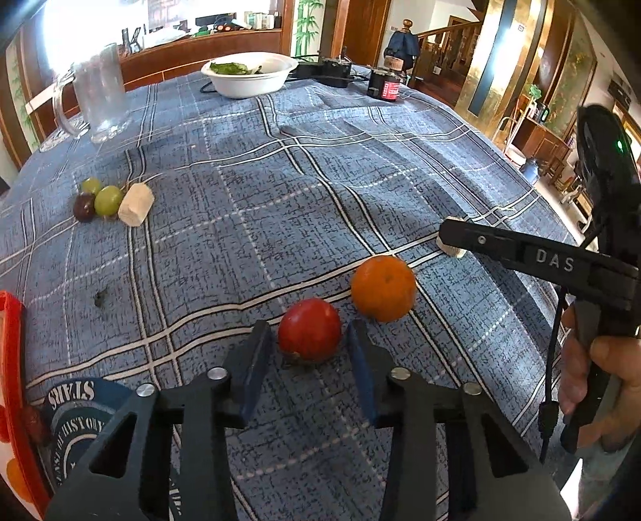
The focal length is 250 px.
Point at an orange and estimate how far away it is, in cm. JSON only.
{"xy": [383, 288], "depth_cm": 11.7}
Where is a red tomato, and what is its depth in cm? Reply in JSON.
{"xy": [309, 333], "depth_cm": 10.4}
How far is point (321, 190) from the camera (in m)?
0.183
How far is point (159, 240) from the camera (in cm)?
15.2
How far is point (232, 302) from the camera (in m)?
0.133
